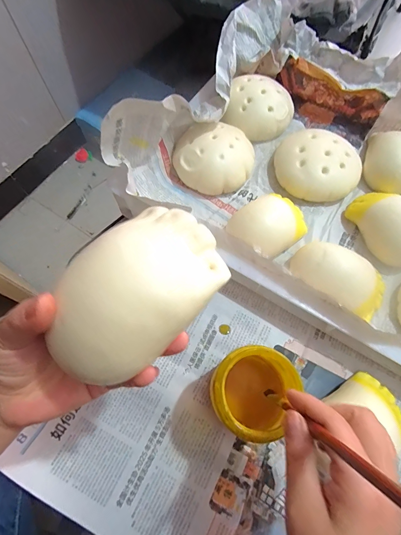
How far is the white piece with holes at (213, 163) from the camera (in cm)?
44.6
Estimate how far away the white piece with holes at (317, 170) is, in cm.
44.7
